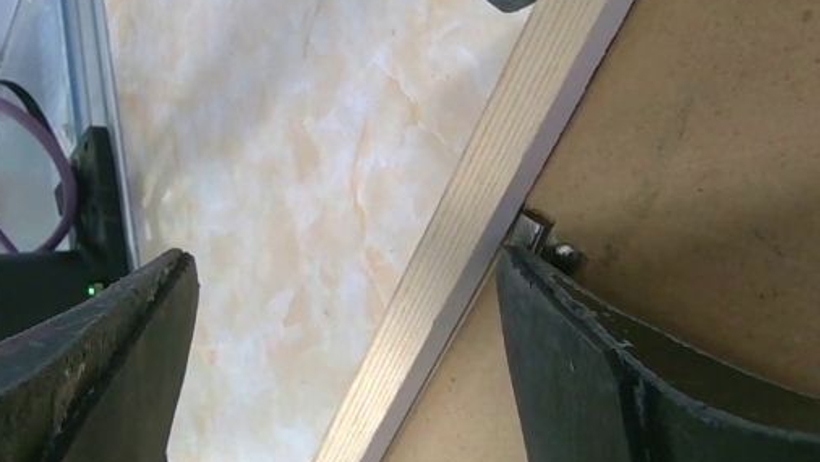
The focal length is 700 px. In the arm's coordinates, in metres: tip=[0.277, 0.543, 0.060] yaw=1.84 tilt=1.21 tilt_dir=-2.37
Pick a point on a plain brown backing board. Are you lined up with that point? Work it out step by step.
Plain brown backing board: pixel (798, 179)
Going straight down, the gripper lands at: (424, 257)
Offset right in the image ≈ 0.078 m
Offset up in the image ≈ 0.015 m
Image right, in the arm's axes = (cos(yaw), sin(yaw)) = (cos(1.84), sin(1.84)) = (-0.266, 0.964)
Image up, in the arm's axes = (-sin(yaw), cos(yaw)) = (-0.964, -0.266)
Move = offset right · image right + offset up · image up = 0.078 · (-0.266, 0.964) + 0.015 · (-0.964, -0.266) = (-0.035, 0.071) m
New position = tip + move = (0.277, 0.543) + (-0.035, 0.071) = (0.242, 0.614) m
Length of the move = √((-0.035)² + 0.071²) = 0.079 m
Lined up (within 0.02 m)? 0.079 ≥ 0.02, so no
